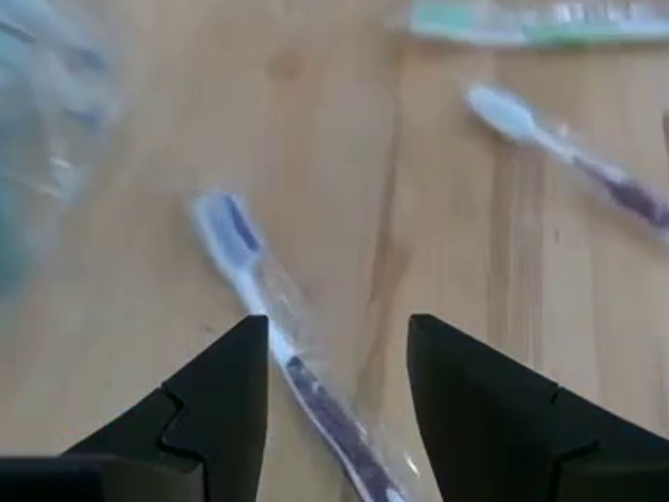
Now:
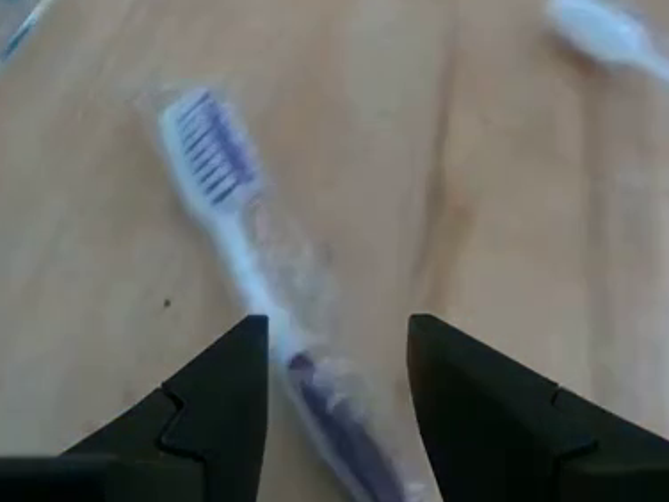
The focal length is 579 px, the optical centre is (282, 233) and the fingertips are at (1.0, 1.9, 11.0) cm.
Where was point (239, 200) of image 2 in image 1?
[251, 262]
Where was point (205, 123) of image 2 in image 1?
[226, 213]
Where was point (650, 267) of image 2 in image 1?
[536, 288]
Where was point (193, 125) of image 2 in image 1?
[218, 214]
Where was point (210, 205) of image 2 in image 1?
[233, 266]
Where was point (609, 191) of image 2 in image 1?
[510, 232]
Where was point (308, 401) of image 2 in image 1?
[300, 387]
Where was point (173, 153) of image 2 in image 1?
[206, 230]
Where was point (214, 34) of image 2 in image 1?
[224, 138]
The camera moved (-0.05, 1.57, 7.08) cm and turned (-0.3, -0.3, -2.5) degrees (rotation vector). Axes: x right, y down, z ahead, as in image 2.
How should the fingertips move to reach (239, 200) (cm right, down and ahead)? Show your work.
In image 1: (251, 262)
Lens distortion: small
Corrected for the turn = (251, 262) rotated by (0.3, 0.3, 2.5) degrees = (253, 258)
Parallax in y = 258 - 200 = 58 px
Pixels from centre = 258 - 233 = 25 px
Depth = (focal length · move down - pixels from centre · move ahead) / parallax = (579 · 1.57 - 25 · 7.08) / 58 = (909.03 - 177) / 58 = 732.03 / 58 = 12.6 cm
Right of the camera = (x - centre x) · depth / focal length = (239 - 282) · 12.6 / 579 = -0.9 cm
Down from the camera = (y - centre y) · depth / focal length = (200 - 233) · 12.6 / 579 = -0.7 cm
From the fingertips = (right, down, depth) - fingertips = (-0.9, -0.7, 12.6) - (1.0, 1.9, 11.0) = (-1.9, -2.6, 1.6) cm
Between the fingers? no
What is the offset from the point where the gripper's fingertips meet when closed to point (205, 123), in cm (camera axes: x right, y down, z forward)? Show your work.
In image 1: (226, 213)
Lens distortion: small
Corrected for the turn = (226, 213) rotated by (0.3, 0.3, 2.5) degrees = (230, 208)
Parallax in y = 208 - 123 = 85 px
Pixels from centre = 208 - 233 = -25 px
Depth = (focal length · move down - pixels from centre · move ahead) / parallax = (579 · 1.57 - (-25) · 7.08) / 85 = (909.03 - (-177)) / 85 = 1086.03 / 85 = 12.8 cm
Right of the camera = (x - centre x) · depth / focal length = (205 - 282) · 12.8 / 579 = -1.7 cm
Down from the camera = (y - centre y) · depth / focal length = (123 - 233) · 12.8 / 579 = -2.4 cm
From the fingertips = (right, down, depth) - fingertips = (-1.7, -2.4, 12.8) - (1.0, 1.9, 11.0) = (-2.7, -4.3, 1.8) cm
Between the fingers? no
